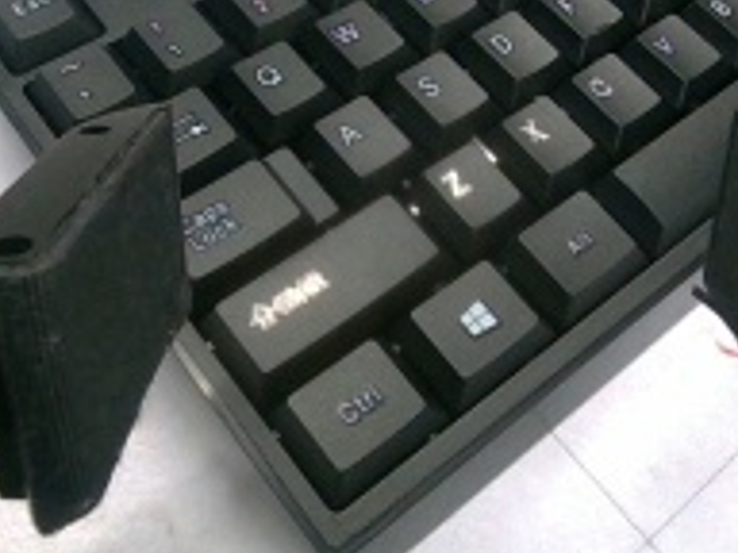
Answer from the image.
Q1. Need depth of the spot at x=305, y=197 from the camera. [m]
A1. 0.144

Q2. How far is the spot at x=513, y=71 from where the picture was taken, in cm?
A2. 15.6

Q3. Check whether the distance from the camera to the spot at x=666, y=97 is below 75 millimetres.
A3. No

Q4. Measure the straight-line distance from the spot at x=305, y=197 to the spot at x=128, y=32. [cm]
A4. 4.8

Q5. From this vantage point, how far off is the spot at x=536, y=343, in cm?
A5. 13.6

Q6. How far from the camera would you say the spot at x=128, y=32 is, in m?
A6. 0.156

